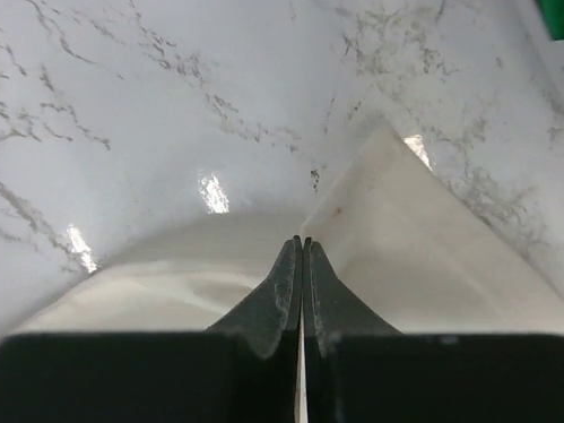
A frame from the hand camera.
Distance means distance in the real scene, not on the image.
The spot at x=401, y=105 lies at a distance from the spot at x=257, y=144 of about 2.2 inches.
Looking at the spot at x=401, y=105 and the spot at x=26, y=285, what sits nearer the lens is the spot at x=401, y=105.
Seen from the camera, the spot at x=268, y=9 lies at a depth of 6.2 inches.
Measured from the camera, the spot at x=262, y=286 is 4.1 inches away.
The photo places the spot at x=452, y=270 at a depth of 6.8 inches.
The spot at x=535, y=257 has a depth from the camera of 6.7 inches.
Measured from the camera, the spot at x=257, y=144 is 6.8 inches away.
